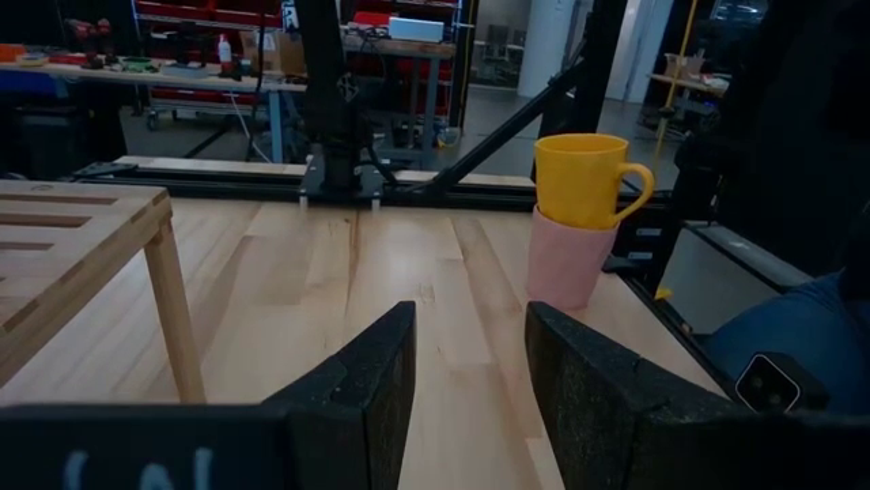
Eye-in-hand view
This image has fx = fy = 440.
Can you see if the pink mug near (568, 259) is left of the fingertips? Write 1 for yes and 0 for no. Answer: 0
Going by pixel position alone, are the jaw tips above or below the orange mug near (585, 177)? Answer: Below.
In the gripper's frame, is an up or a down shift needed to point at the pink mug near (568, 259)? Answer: Down.
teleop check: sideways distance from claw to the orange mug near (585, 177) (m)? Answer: Right 0.127 m.
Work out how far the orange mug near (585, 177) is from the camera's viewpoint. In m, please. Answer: 0.413 m.
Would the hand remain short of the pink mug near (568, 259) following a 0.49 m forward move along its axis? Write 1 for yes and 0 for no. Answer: 0
